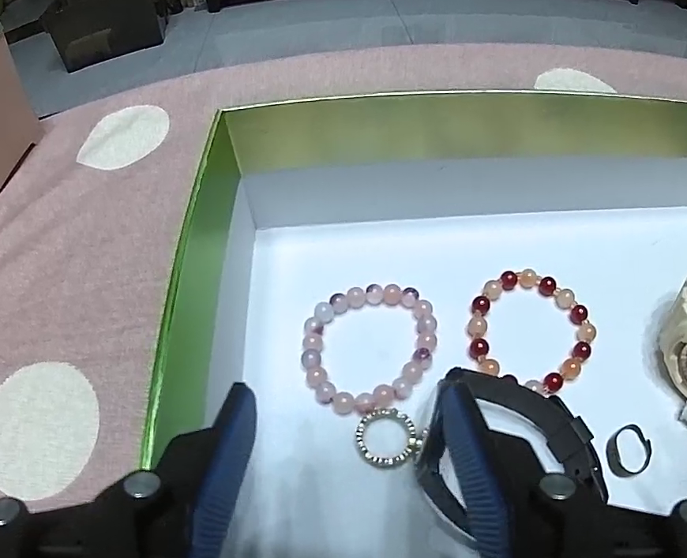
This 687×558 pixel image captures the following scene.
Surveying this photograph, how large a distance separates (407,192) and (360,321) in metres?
0.064

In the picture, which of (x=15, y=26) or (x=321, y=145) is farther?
(x=15, y=26)

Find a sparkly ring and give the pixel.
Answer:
(388, 438)

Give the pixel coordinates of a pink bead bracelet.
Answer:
[393, 294]

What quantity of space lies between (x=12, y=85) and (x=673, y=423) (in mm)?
447

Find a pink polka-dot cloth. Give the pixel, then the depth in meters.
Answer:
[32, 322], 0.215 meters

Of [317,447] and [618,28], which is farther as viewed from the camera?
[618,28]

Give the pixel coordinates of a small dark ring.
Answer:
(625, 448)

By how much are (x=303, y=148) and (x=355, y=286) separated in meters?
0.063

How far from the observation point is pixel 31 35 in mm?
1684

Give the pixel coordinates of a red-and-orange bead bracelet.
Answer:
(546, 286)

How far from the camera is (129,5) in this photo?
1235 millimetres

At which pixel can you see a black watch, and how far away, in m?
[573,432], 0.150 m

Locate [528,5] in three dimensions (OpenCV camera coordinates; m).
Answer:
(0.642, -0.945, 1.403)

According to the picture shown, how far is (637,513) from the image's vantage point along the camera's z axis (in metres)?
0.065

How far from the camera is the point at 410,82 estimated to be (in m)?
0.311

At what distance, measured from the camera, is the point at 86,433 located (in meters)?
0.179

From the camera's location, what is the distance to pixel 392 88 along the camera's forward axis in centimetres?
30.9

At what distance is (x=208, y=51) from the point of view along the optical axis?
1.294 m

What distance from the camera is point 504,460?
0.084 meters

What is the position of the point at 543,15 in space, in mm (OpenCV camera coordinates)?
(675, -887, 1362)

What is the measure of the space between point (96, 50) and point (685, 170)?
1642mm

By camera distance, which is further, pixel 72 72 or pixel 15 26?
pixel 15 26
